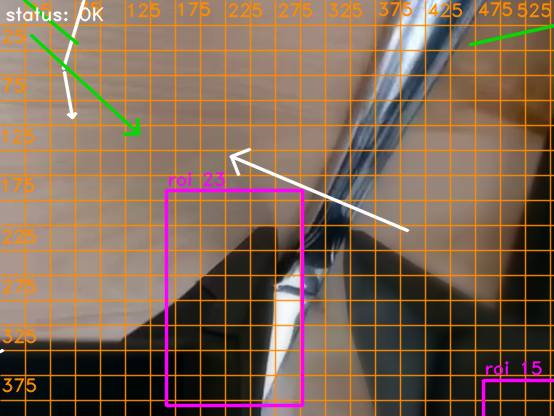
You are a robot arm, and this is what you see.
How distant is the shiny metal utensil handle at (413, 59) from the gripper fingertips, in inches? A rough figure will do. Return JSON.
{"value_in": 2}
